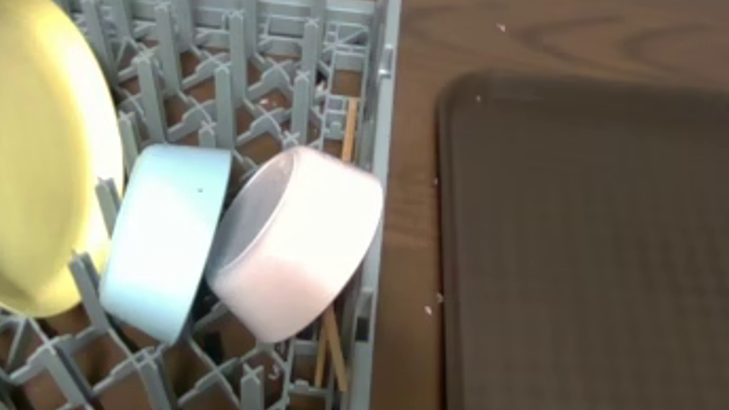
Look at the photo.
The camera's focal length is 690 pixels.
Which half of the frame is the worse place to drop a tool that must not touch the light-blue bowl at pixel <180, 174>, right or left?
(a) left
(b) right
a
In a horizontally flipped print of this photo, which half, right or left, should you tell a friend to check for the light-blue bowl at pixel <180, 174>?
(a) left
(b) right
b
